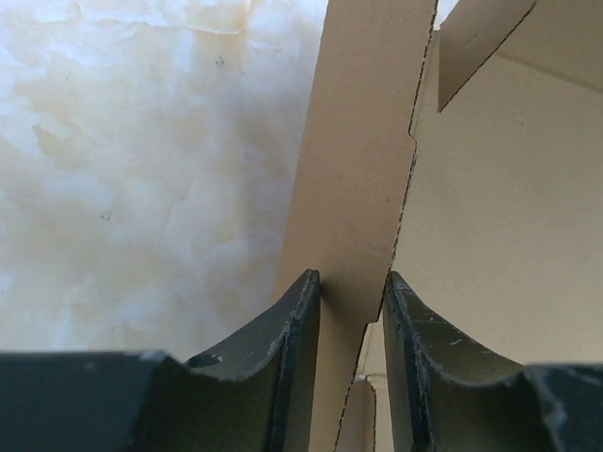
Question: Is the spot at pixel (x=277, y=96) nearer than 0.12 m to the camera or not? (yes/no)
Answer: no

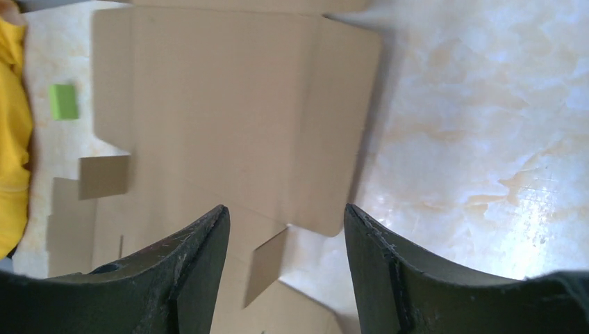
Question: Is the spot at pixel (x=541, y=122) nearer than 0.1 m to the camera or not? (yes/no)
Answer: no

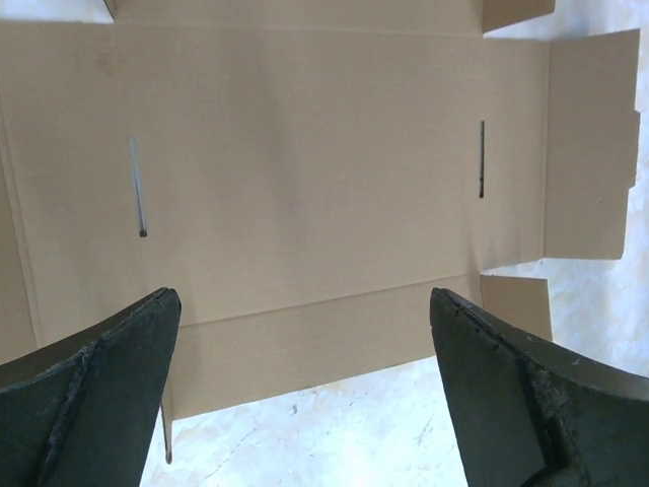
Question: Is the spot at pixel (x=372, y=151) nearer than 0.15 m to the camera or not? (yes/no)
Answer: no

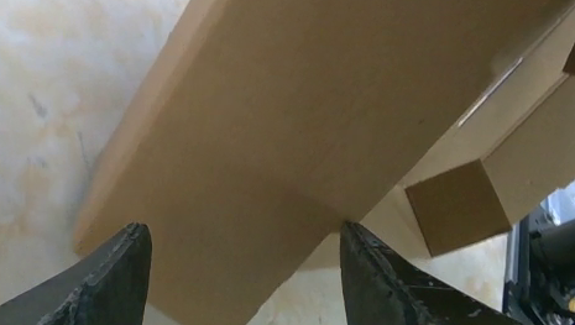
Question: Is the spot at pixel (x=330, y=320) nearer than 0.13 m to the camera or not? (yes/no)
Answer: no

